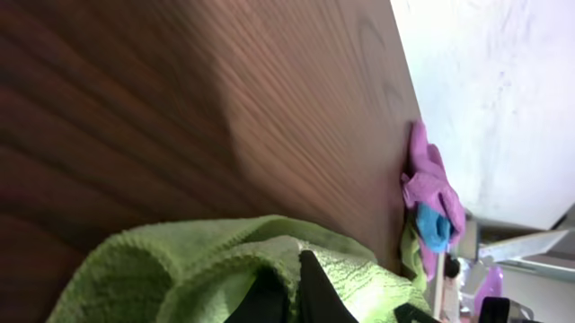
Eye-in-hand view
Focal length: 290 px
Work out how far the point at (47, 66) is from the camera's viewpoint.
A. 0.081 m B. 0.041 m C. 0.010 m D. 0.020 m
A.
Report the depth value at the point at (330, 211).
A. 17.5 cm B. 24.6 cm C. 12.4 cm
B.
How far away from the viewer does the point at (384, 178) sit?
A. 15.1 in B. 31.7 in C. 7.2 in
A.
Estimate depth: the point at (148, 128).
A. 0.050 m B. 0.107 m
B.
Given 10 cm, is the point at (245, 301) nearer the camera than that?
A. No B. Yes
B.
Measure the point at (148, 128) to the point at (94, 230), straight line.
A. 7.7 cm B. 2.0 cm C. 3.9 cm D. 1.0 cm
C.
